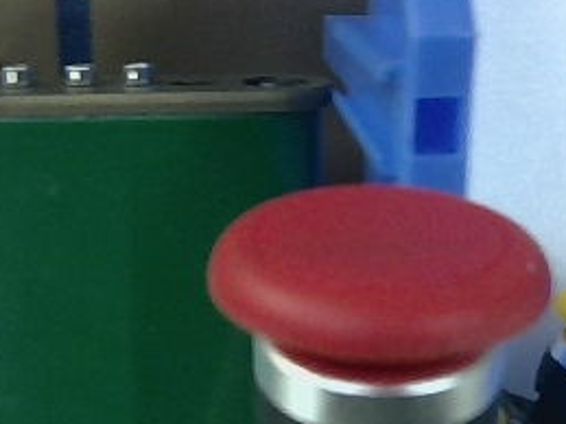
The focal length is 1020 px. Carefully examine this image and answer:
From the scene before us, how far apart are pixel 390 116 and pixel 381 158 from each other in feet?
0.04

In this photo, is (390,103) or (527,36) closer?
(390,103)

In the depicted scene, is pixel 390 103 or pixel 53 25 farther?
pixel 53 25

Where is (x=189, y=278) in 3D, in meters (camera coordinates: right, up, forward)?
(-0.023, -0.017, 0.254)

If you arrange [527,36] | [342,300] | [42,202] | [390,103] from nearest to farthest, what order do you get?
[342,300] → [390,103] → [42,202] → [527,36]

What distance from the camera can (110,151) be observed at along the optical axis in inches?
9.56

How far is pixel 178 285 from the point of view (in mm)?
254

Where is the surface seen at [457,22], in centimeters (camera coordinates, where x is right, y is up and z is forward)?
(3.0, 3.2, 17.4)

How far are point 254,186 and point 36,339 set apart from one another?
0.221 ft

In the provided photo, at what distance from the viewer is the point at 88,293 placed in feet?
0.83

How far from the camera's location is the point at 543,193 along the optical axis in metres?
0.30

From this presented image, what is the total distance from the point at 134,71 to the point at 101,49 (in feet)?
0.20

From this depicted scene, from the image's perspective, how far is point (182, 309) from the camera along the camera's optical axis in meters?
0.26

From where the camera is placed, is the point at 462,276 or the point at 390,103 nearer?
the point at 462,276

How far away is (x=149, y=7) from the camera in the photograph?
0.993 feet

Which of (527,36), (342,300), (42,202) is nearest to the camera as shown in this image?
(342,300)

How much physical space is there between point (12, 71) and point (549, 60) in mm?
147

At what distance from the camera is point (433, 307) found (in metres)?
0.12

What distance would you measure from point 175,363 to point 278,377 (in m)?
0.13

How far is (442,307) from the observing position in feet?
0.41

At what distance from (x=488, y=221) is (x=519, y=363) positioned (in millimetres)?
170

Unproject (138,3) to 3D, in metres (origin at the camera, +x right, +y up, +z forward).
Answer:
(-0.043, 0.062, 0.302)

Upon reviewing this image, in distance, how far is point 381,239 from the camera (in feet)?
0.45
